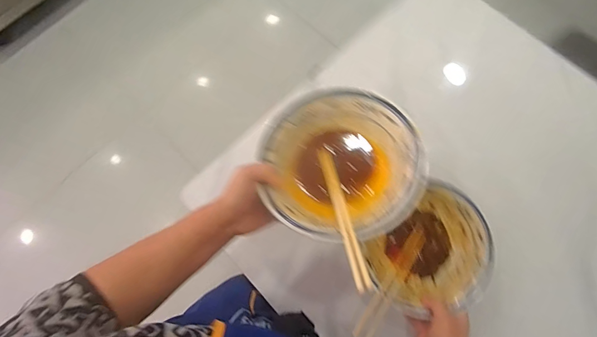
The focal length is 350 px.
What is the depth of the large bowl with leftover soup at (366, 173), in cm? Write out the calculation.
Edge pixels: (258, 157), (426, 157)
Actual size ≈ 20.9 cm
Size in the image = 426 − 258 = 168 px
Depth = focal length × actual size / size in the image = 350 × 20.9 / 168 = 43.5 cm
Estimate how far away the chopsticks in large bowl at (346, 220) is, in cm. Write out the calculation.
Edge pixels: (321, 147), (366, 292)
Actual size ≈ 17.2 cm
Size in the image = √((366 − 321)² + (292 − 147)²) = 152 px
Depth = focal length × actual size / size in the image = 350 × 17.2 / 152 = 39.6 cm
